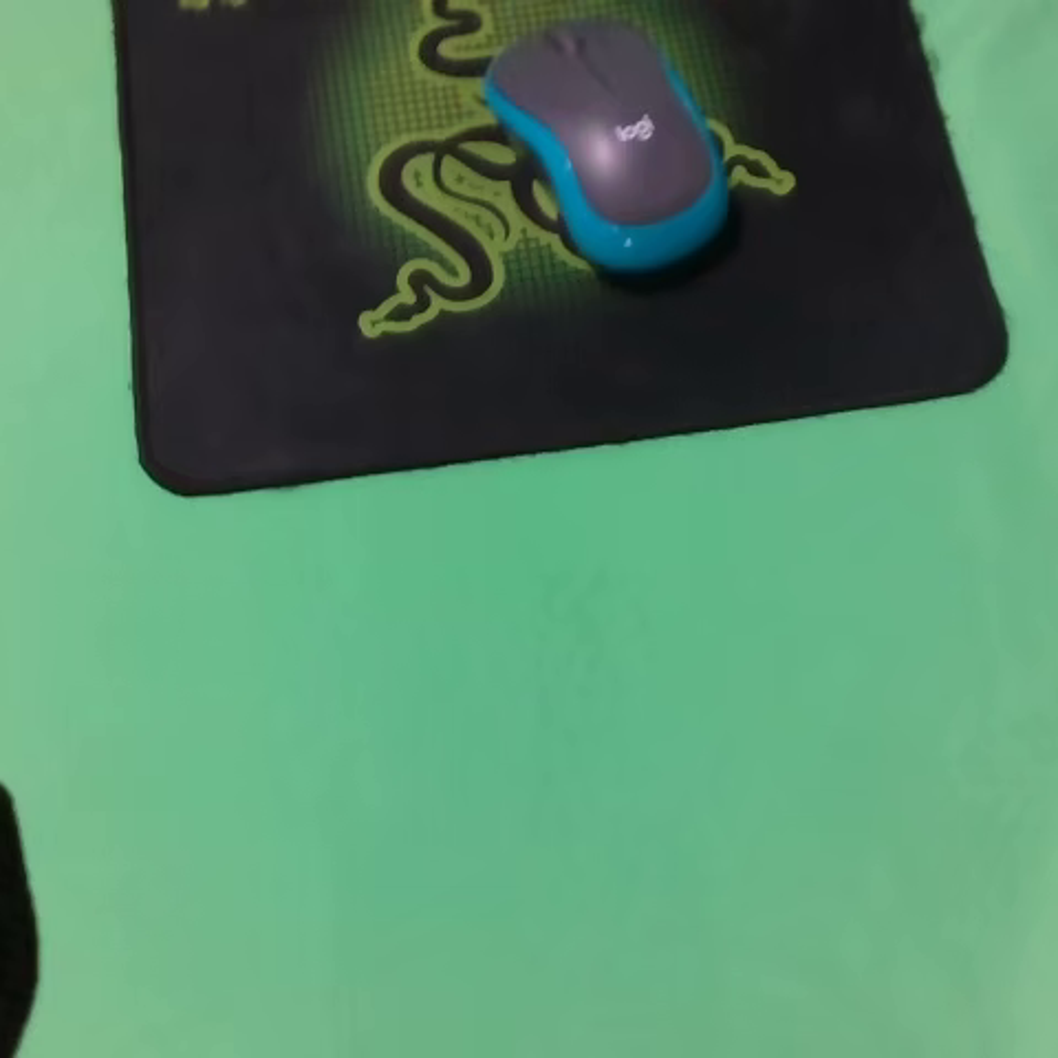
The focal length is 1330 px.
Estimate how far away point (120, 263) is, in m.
0.432
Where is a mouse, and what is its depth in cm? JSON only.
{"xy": [587, 93], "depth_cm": 41.4}
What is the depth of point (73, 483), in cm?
40.8
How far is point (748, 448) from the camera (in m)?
0.415
